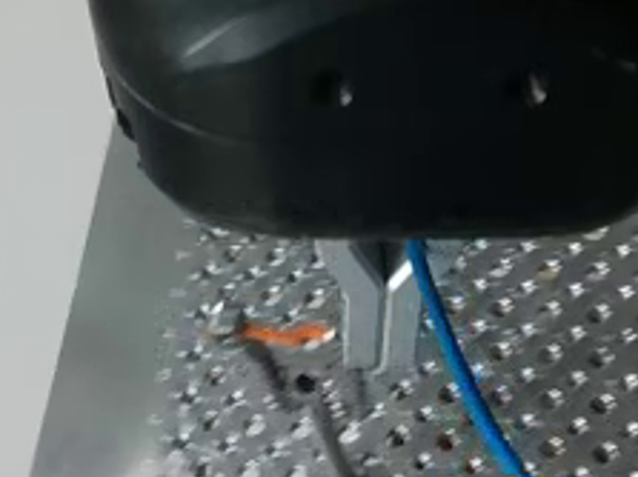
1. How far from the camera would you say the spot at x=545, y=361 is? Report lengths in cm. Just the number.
36.1
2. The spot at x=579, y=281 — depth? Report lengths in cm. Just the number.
37.2
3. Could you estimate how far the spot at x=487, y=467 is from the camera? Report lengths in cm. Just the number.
33.9
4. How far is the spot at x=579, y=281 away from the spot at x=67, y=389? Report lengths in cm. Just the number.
22.6
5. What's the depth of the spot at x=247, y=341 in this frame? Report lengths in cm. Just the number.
37.1
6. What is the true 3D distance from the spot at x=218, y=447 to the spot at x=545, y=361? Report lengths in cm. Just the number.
14.0
